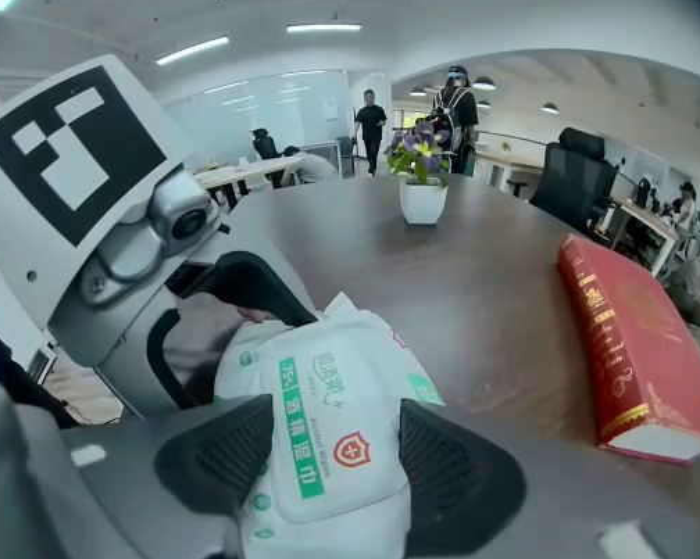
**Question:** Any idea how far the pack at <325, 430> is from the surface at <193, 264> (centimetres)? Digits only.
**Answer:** 11.3

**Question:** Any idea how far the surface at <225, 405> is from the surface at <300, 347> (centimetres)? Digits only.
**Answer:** 6.9

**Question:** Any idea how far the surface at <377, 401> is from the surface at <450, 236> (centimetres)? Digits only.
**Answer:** 30.1

